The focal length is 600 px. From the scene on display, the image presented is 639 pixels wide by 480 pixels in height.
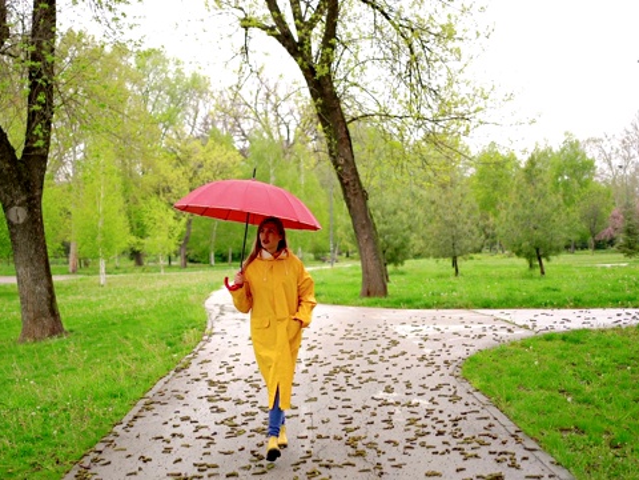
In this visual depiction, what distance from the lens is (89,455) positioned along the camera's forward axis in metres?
5.19

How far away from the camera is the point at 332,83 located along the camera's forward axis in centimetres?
1579

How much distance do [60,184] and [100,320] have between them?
1080 inches

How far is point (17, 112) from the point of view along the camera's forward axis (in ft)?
39.4

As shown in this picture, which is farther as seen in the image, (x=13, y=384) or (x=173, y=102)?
(x=173, y=102)

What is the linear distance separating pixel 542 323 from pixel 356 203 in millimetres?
6001

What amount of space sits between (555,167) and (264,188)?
64.0 metres

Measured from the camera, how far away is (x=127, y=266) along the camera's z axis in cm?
6106

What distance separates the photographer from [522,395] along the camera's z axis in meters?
6.74

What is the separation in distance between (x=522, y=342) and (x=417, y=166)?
8202 mm

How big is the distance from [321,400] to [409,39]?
10689mm

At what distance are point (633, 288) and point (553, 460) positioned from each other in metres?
14.5

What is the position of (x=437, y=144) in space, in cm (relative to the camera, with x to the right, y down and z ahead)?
(315, -255, 1617)

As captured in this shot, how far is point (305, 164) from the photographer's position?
2015 cm

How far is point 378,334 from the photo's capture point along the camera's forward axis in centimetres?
1157

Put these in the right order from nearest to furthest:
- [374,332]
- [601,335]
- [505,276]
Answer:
[601,335] < [374,332] < [505,276]

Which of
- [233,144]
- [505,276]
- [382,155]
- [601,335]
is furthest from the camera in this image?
[233,144]

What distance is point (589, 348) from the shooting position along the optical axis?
8.97 meters

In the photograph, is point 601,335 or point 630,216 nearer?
point 601,335

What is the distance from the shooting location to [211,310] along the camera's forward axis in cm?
1686

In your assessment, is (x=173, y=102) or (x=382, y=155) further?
(x=173, y=102)

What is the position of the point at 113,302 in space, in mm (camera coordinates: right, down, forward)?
(-6976, 2100, 20016)

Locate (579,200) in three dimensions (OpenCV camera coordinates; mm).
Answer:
(25461, -3847, 59670)
